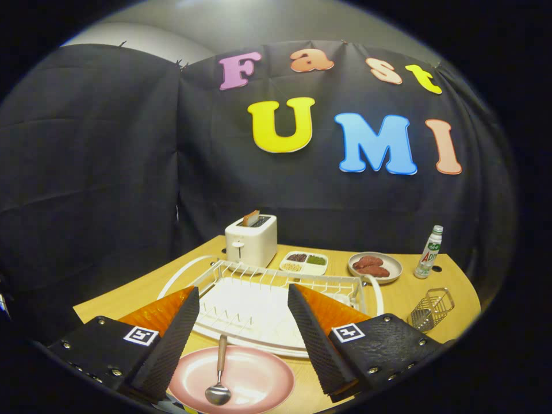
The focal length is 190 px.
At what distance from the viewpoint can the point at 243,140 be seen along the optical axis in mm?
861

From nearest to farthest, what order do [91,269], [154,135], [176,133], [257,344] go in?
[257,344] → [91,269] → [154,135] → [176,133]

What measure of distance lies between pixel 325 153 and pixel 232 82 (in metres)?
0.687

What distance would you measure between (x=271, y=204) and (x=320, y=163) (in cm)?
30.9

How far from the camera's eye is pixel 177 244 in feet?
3.229

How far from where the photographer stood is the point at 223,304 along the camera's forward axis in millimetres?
382

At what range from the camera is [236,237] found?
0.521 meters

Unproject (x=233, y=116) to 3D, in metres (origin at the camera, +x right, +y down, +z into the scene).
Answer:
(-0.202, -0.543, 0.857)

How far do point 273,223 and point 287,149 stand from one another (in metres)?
0.401

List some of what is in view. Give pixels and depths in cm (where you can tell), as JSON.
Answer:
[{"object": "white toaster", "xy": [251, 241], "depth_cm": 52.1}, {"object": "pink plate", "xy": [268, 382]}, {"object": "white dish rack", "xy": [268, 287], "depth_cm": 47.2}, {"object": "wooden worktop", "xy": [148, 290], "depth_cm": 39.3}, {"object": "shallow divided tray", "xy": [304, 263], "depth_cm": 61.6}, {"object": "round dish", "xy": [395, 269], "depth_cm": 52.9}]

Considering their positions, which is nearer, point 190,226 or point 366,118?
point 366,118

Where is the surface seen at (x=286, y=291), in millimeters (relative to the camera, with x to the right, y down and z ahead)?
(36, 256, 454)

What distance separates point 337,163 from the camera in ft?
2.492

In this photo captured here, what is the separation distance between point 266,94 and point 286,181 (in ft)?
1.740

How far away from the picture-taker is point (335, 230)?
796mm

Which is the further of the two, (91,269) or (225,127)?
(225,127)

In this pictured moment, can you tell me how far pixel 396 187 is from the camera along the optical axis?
68.8 centimetres

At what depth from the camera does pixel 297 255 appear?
690 mm
